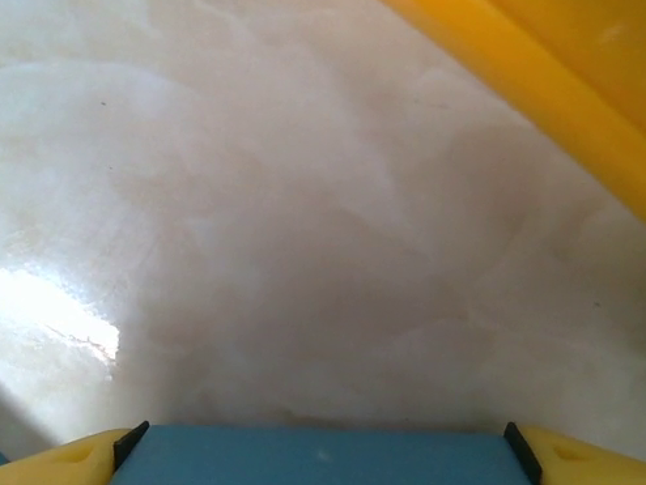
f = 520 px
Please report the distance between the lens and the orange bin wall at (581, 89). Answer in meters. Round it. 0.05 m
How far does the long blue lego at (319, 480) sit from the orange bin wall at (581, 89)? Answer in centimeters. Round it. 6 cm
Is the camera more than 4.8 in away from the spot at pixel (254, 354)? no
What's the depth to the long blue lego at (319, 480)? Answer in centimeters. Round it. 8 cm
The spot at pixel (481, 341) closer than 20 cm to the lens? yes
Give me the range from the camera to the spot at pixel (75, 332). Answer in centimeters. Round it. 10 cm
